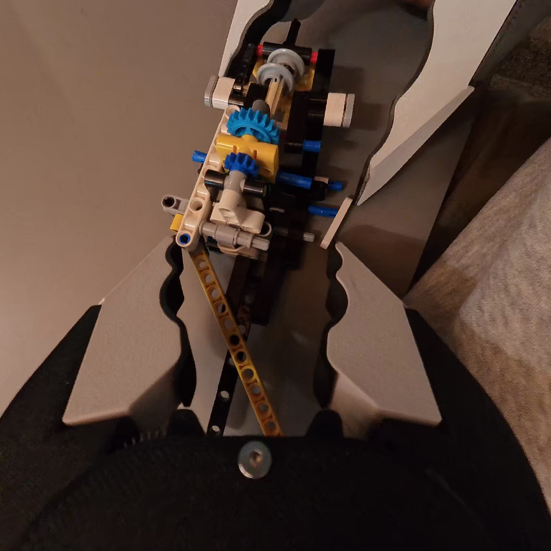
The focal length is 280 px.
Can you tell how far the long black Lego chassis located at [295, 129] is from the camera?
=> Roughly 5.0 inches.
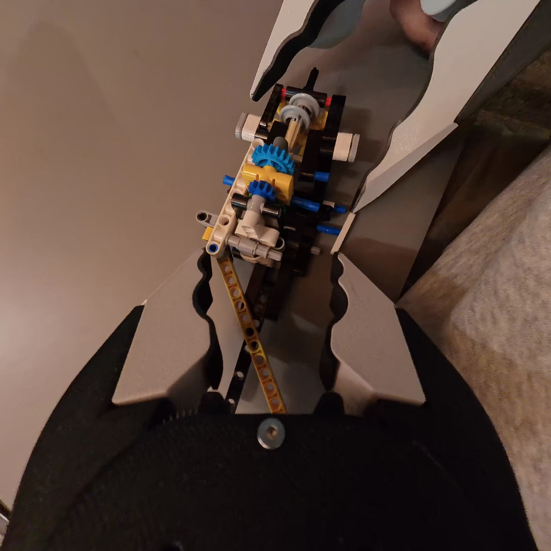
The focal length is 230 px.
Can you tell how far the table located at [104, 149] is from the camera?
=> Roughly 7.3 inches.
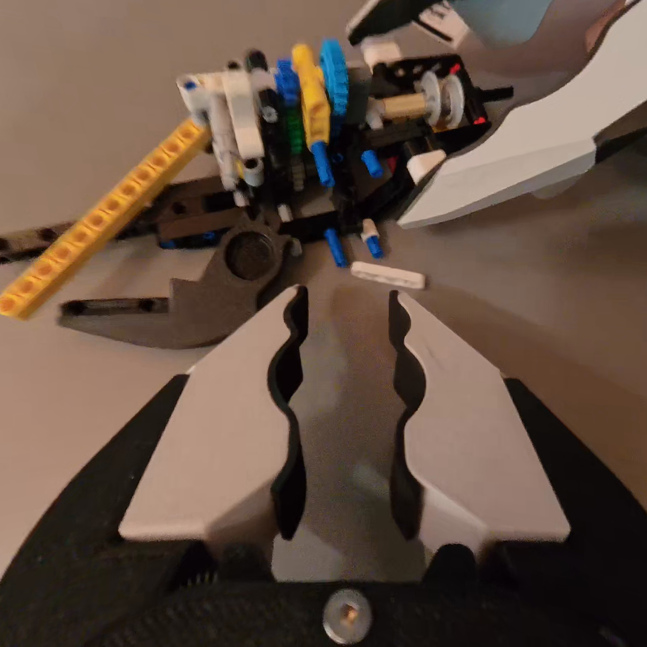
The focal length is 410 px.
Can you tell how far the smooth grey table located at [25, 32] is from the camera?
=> Roughly 8.3 inches.
